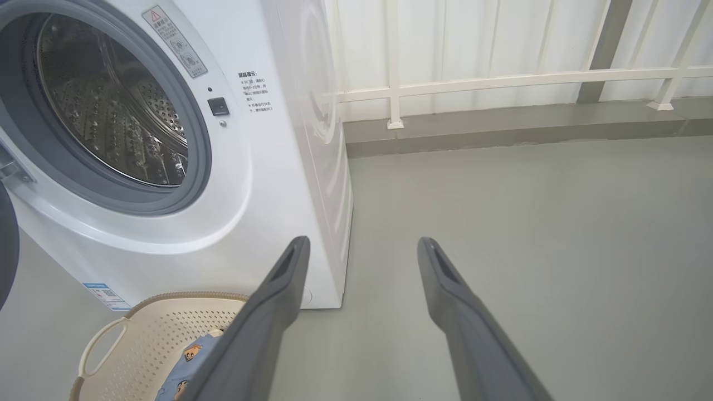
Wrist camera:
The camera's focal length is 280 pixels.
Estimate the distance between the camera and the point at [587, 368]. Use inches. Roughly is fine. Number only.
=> 17
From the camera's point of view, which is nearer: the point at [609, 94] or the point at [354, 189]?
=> point at [354, 189]
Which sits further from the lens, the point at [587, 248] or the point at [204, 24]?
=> point at [587, 248]
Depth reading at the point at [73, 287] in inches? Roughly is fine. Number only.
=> 29
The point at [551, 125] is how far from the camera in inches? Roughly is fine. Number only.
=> 39
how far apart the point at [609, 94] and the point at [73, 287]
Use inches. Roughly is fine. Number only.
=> 78
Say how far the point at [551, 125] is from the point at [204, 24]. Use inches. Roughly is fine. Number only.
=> 45
